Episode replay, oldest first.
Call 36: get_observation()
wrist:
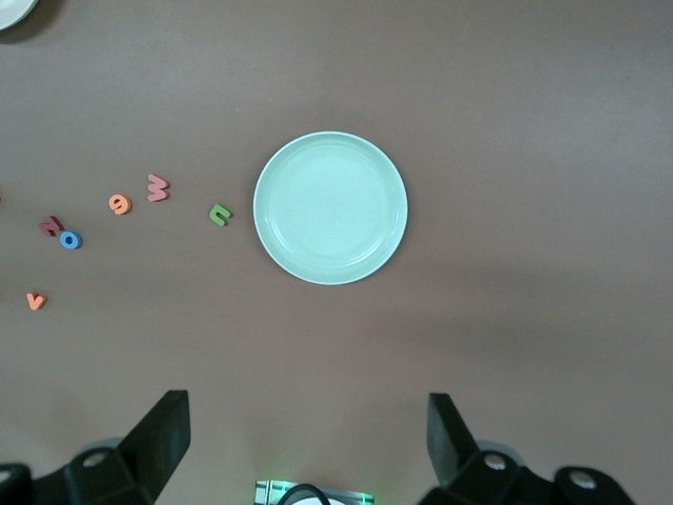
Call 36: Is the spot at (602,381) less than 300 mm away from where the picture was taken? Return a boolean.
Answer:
false
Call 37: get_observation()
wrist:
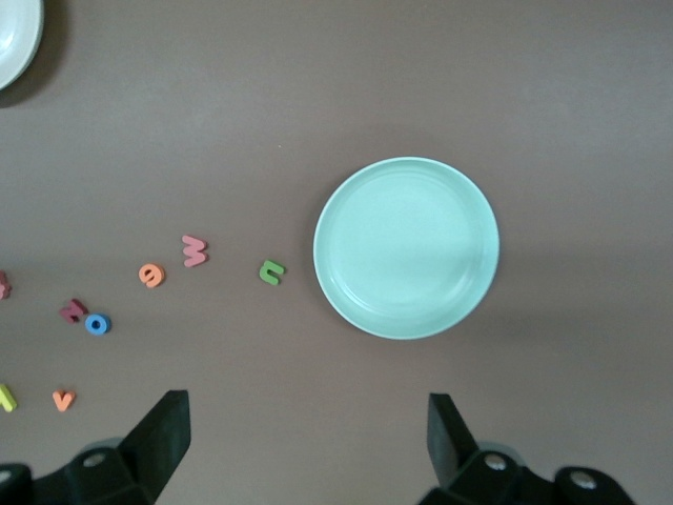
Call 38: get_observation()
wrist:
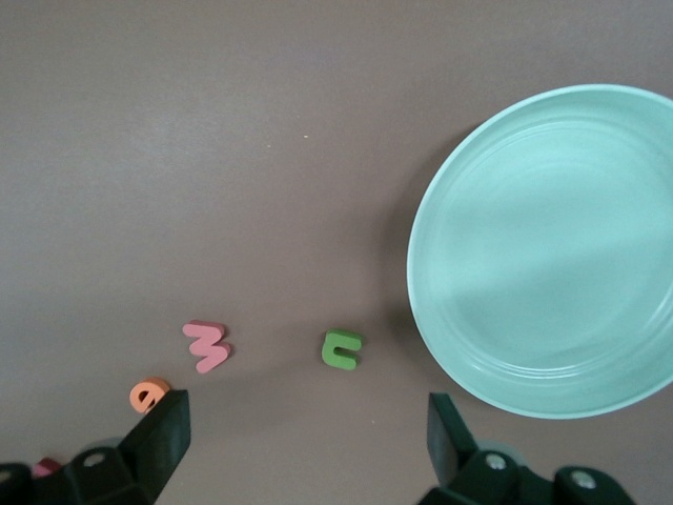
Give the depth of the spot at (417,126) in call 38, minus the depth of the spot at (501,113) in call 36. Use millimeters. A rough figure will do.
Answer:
-265 mm
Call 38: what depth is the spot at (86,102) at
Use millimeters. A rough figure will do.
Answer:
251 mm
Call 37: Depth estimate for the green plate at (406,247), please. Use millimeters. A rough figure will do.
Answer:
455 mm
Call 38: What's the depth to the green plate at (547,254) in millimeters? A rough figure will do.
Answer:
255 mm
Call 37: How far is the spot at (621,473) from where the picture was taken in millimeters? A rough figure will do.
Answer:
510 mm
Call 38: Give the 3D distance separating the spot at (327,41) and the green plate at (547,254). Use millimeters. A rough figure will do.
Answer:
188 mm
